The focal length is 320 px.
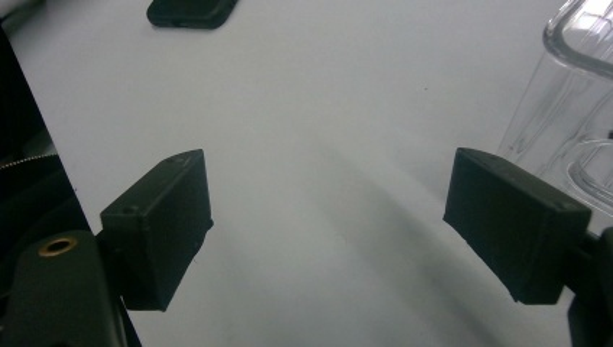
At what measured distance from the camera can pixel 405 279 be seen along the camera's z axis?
0.416ft

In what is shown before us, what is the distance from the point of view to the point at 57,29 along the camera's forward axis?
309 mm

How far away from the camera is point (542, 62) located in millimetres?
149

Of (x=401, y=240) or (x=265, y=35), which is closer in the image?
(x=401, y=240)

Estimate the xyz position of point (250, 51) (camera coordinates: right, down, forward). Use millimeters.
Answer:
(-37, -83, 213)

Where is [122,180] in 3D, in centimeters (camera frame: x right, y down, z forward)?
(-11.6, 0.4, 19.7)

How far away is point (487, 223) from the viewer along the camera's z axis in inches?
3.24

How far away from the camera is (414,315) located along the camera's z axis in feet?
0.395

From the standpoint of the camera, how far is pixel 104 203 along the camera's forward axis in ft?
0.634

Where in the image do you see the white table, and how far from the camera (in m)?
[326, 109], 0.175 m

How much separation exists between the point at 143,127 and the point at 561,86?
0.776 feet

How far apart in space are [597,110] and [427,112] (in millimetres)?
68

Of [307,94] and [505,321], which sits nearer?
[505,321]

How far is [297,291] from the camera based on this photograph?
13.8cm

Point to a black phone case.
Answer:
(191, 13)

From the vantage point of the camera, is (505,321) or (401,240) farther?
(401,240)

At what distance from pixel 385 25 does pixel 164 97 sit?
154 millimetres

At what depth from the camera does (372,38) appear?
187 mm

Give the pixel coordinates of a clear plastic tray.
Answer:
(571, 109)

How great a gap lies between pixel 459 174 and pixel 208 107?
0.520 feet
